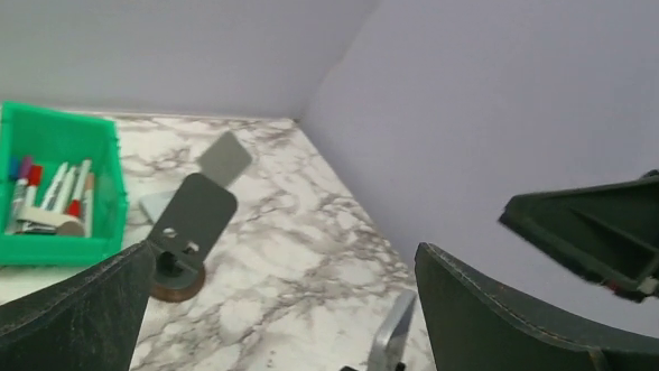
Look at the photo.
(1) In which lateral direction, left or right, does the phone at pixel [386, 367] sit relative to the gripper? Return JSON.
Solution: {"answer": "right"}
